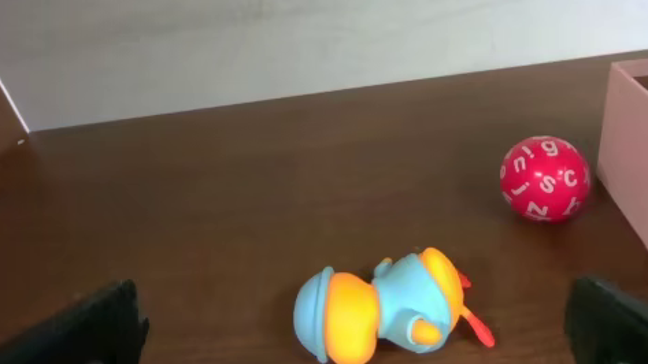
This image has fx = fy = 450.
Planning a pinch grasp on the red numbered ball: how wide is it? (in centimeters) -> approximately 6.2 centimeters
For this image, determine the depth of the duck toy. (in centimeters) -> approximately 24.9 centimeters
